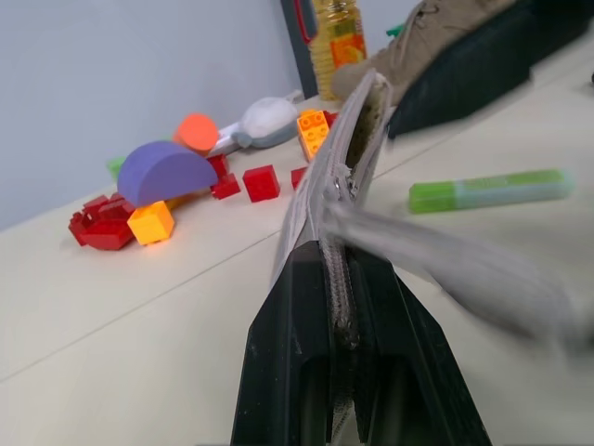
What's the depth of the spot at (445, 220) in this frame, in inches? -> 10.4 in
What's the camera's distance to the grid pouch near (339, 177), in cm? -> 10.6 cm
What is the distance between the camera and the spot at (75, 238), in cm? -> 44.5 cm
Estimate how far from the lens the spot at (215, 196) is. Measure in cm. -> 42.1 cm
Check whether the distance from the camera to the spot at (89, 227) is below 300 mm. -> No
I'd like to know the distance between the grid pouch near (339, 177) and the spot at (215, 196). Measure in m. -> 0.333 m
